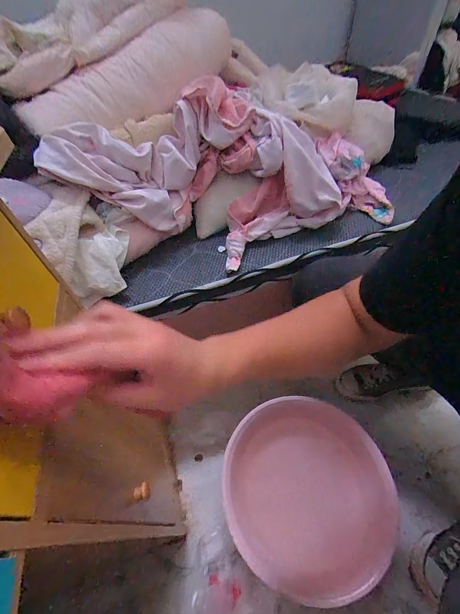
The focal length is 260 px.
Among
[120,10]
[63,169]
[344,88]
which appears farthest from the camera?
[344,88]

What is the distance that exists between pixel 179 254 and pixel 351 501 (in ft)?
2.409

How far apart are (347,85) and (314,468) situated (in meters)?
1.046

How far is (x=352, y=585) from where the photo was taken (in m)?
0.525

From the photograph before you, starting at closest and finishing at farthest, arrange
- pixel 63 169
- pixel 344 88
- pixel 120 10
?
pixel 63 169 → pixel 120 10 → pixel 344 88

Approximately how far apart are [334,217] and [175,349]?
1.880ft

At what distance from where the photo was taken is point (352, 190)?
0.667m

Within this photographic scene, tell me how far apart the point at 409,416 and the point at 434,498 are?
0.188 metres

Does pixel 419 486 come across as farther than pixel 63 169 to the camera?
Yes

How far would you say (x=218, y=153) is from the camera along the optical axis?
65.4 centimetres

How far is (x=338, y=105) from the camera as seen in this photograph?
704 millimetres

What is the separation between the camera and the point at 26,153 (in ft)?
1.655

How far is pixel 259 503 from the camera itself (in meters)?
0.619

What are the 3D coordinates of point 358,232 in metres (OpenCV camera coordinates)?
(0.317, -0.183, 0.646)

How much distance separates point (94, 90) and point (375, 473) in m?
1.155

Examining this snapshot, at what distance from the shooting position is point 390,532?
0.586m

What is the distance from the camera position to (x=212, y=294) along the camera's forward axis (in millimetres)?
604

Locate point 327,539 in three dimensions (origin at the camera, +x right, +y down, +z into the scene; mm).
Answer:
(218, 521, 585)

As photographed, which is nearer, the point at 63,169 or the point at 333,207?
the point at 63,169

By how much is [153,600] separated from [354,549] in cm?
44.4

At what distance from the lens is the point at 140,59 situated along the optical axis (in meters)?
0.610

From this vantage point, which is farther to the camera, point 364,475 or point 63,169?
point 364,475

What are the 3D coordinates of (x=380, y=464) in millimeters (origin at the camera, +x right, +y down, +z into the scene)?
(389, 407, 673)
